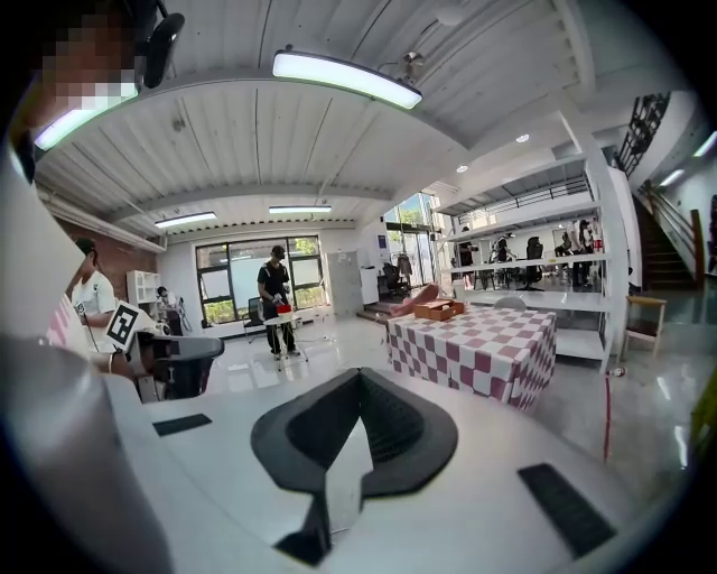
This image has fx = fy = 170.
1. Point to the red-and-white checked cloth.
(x=481, y=348)
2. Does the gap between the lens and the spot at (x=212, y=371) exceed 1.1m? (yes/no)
yes
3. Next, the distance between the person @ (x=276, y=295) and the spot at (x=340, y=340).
About 1.42m apart.
